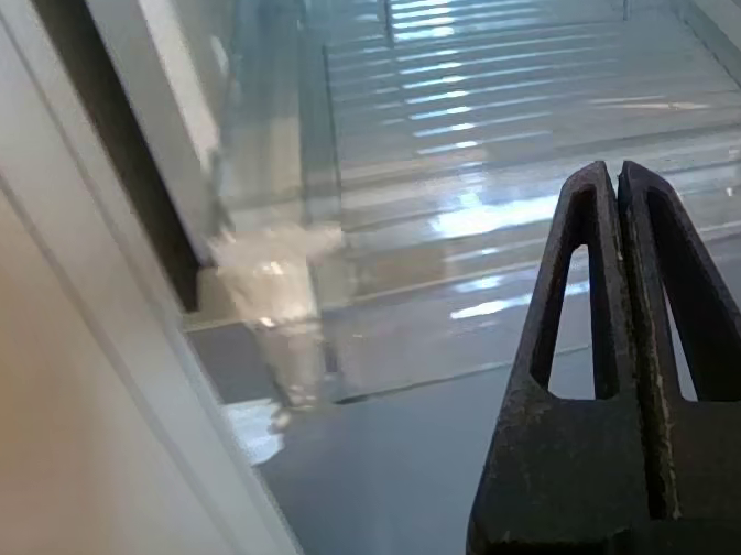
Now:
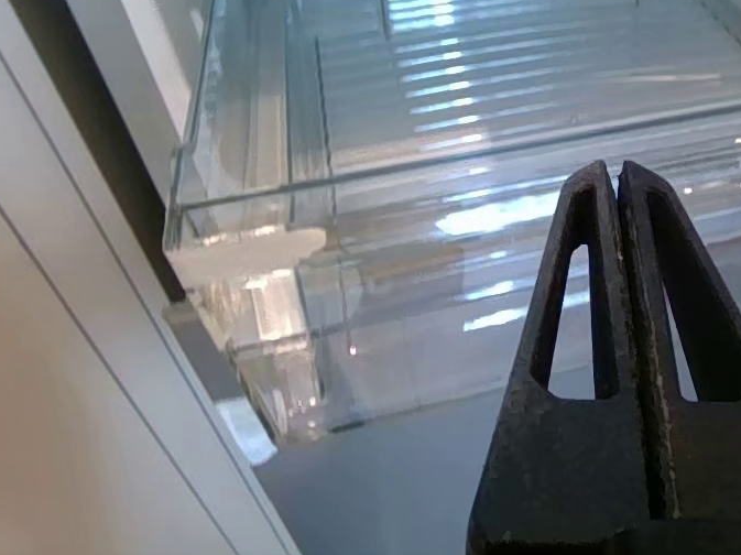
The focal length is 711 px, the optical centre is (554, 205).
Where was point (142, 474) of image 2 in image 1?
[146, 470]
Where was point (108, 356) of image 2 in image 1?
[119, 359]
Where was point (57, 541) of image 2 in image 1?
[61, 533]
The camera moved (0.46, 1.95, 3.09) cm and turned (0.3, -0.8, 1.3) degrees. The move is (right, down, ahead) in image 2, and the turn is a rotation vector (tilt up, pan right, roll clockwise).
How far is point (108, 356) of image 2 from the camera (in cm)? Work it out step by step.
In image 1: (119, 359)
Lens distortion: small
Corrected for the turn = (119, 359) rotated by (-0.3, 0.8, -1.3) degrees = (136, 371)
Disparity in x = 136 - 108 = 28 px
Pixels from centre = 136 - 554 = -418 px
Depth = (focal length * move right - pixels from centre * move ahead) / disparity = (711 * 0.46 - (-418) * 3.09) / 28 = (327.06 - (-1291.62)) / 28 = 1618.68 / 28 = 57.8 cm
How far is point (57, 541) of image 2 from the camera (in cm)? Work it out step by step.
In image 1: (61, 533)
Lens distortion: small
Corrected for the turn = (61, 533) rotated by (-0.3, 0.8, -1.3) degrees = (82, 545)
Disparity in x = 82 - 57 = 25 px
Pixels from centre = 82 - 554 = -472 px
Depth = (focal length * move right - pixels from centre * move ahead) / disparity = (711 * 0.46 - (-472) * 3.09) / 25 = (327.06 - (-1458.48)) / 25 = 1785.54 / 25 = 71.4 cm
